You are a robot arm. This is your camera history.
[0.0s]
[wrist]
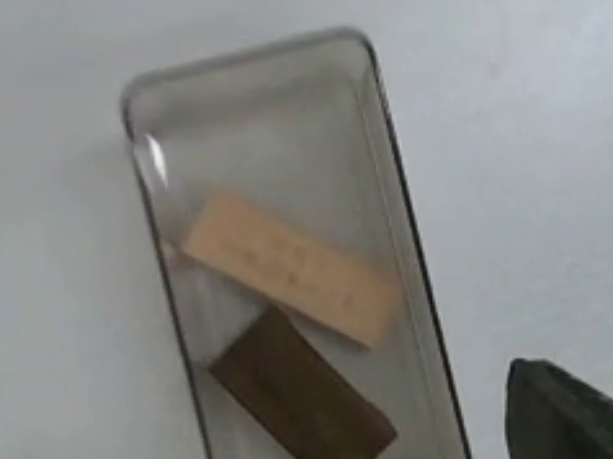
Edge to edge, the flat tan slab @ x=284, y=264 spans 2.8 centimetres.
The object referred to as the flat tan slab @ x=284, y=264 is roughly 8.1 centimetres long.
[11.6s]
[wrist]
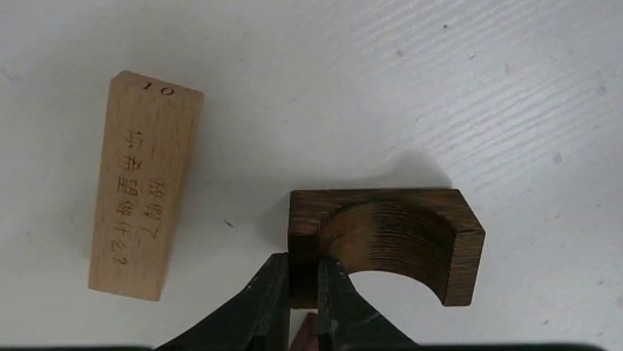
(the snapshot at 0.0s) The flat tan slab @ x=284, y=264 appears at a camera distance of 35.8 centimetres.
